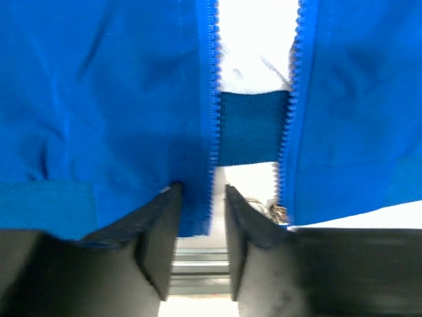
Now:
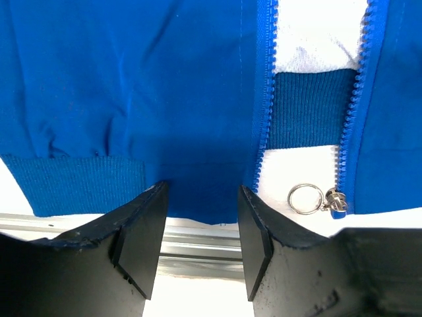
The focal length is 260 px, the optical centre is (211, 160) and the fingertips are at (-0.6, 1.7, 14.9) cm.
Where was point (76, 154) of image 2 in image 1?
[9, 179]
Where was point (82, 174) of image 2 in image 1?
[18, 200]
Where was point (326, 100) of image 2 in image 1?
[265, 120]
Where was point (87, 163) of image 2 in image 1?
[23, 188]
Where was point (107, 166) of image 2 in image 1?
[47, 190]
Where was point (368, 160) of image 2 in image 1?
[305, 176]
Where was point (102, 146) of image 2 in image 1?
[39, 169]
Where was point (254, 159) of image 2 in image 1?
[205, 176]
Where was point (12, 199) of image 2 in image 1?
out of view
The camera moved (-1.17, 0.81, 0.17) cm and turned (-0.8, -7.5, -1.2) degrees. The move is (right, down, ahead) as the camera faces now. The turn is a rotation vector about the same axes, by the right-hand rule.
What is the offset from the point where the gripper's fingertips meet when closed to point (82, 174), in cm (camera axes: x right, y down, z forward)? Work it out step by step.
Match in image 1: (18, 200)
Lens distortion: small, but the shift is too small to rely on once the turn is undone
Estimated depth ≈ 14.9 cm
Right of the camera = (x − centre x) × depth ÷ focal length = (82 − 211) × 14.9 ÷ 260 = -7.4 cm
Down from the camera = (y − centre y) × depth ÷ focal length = (174 − 160) × 14.9 ÷ 260 = 0.8 cm
Offset = (right, down, depth) − fingertips = (-7.4, 0.8, 14.9) − (-0.6, 1.7, 14.9) = (-6.8, -0.9, 0.0) cm
If I closed now, would that point be between the fingertips? no
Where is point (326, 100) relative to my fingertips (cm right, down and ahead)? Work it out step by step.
Match in image 1: (265, 120)
Lens distortion: small
Corrected for the turn = (265, 120) rotated by (0.8, 7.5, 1.2) degrees = (303, 116)
Disparity in x = 303 − 326 = -23 px
Pixels from centre = 303 − 211 = 92 px
Depth = (focal length × move right − pixels from centre × move ahead) ÷ disparity = (260 × (-1.17) − 92 × 0.17) ÷ (-23) = (-304.2 − 15.64) ÷ (-23) = -319.84 ÷ (-23) = 13.9 cm
Right of the camera = (x − centre x) × depth ÷ focal length = (326 − 211) × 13.9 ÷ 260 = 6.1 cm
Down from the camera = (y − centre y) × depth ÷ focal length = (100 − 160) × 13.9 ÷ 260 = -3.2 cm
Offset = (right, down, depth) − fingertips = (6.1, -3.2, 13.9) − (-0.6, 1.7, 14.9) = (6.7, -4.9, -1.0) cm
If I closed now, would that point be between the fingertips? no
